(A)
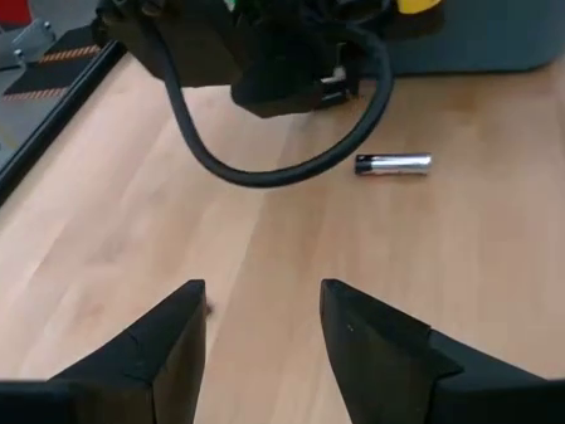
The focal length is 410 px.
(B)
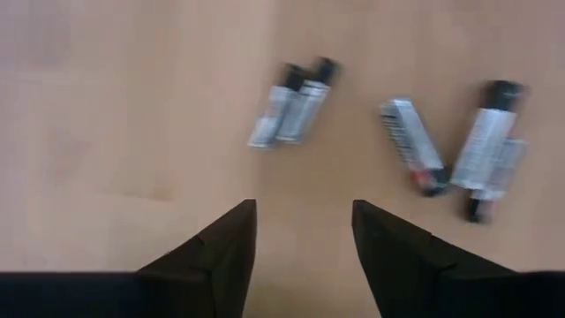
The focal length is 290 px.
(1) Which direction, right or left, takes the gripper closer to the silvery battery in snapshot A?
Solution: Right
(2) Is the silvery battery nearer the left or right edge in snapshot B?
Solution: Right
